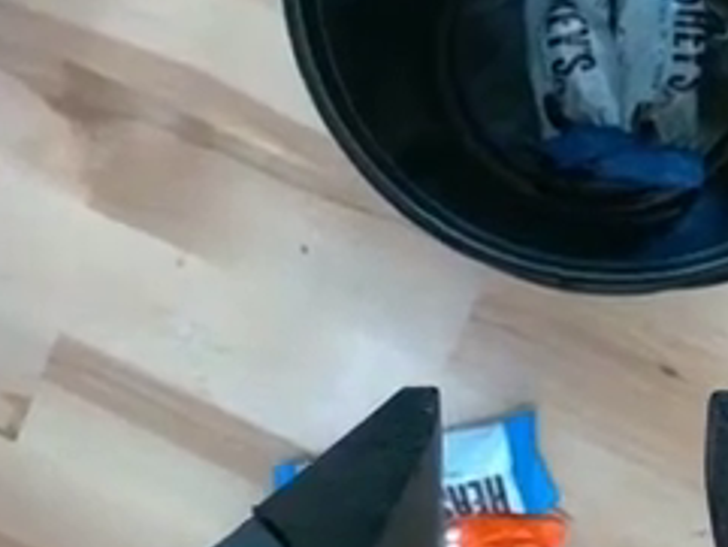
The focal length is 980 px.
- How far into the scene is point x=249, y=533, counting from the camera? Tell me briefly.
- Maybe 7.5 cm.
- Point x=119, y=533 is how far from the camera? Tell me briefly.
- Looks like 36.1 cm.
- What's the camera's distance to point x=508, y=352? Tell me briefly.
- Close to 32.9 cm.
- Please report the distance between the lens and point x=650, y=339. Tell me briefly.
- 31.8 cm from the camera.
